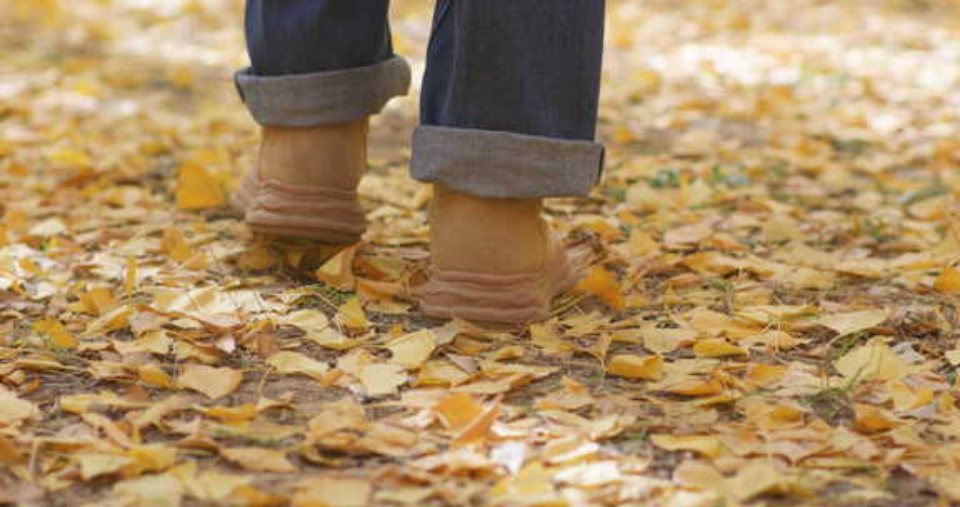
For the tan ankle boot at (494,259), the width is 10.9 centimeters.
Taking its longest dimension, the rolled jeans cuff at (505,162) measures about 16.0 centimeters.
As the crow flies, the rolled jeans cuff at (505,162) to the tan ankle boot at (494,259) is 9.8 centimeters.
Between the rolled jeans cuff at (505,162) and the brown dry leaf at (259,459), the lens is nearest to the brown dry leaf.
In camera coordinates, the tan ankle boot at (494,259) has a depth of 155.8 centimeters.
